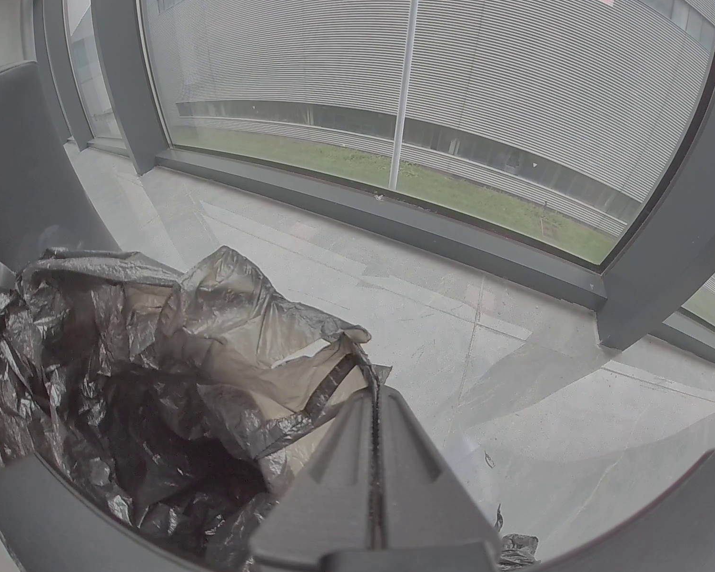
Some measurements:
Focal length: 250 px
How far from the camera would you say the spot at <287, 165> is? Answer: 0.582 meters
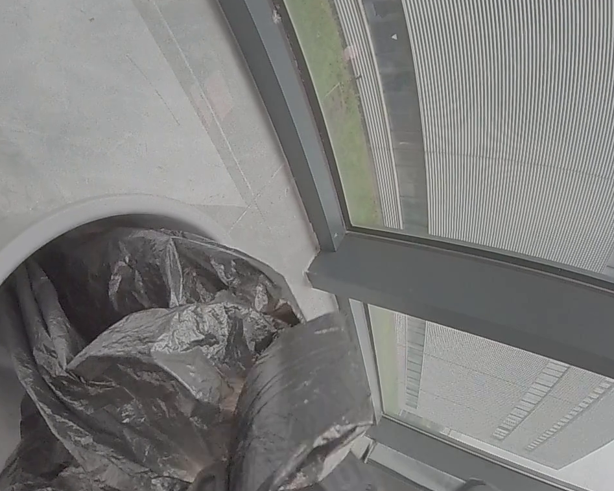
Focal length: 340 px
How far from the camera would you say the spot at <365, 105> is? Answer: 0.611 meters
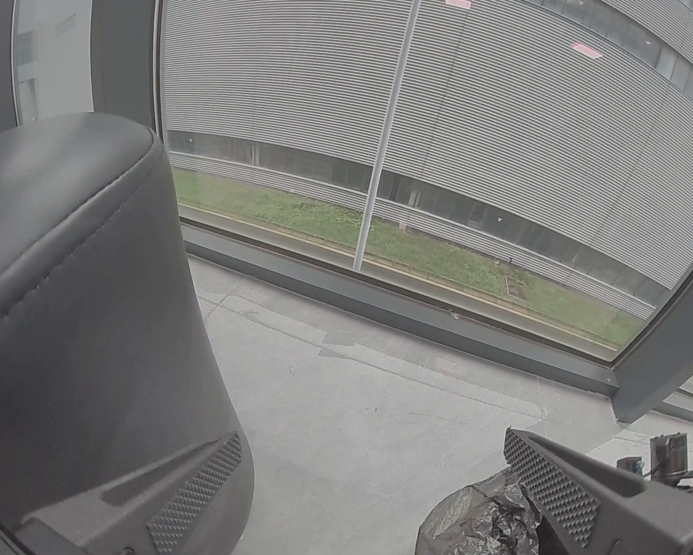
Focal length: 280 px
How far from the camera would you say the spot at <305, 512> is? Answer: 0.328 meters
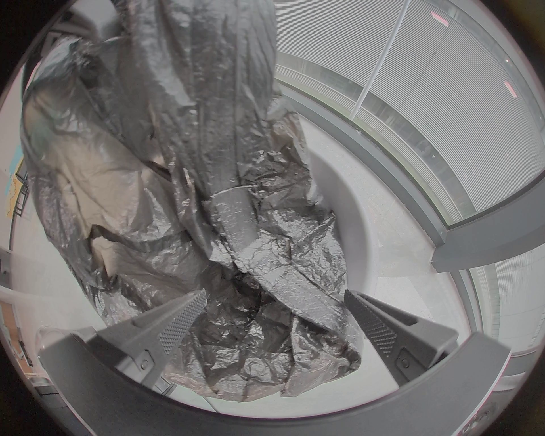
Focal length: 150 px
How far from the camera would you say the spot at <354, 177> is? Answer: 0.428 meters
